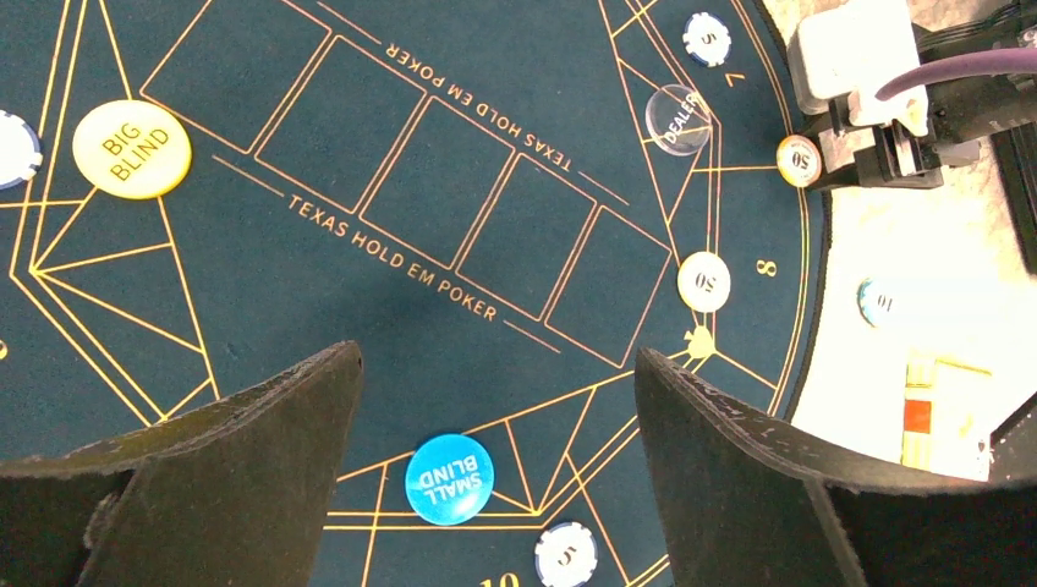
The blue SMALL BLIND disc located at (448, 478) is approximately 5.1 centimeters in width.
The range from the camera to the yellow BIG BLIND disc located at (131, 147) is 26.5 centimeters.
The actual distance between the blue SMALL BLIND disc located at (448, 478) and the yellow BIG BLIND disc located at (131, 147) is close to 23.9 centimeters.
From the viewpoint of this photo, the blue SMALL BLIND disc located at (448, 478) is 29.6 centimeters away.
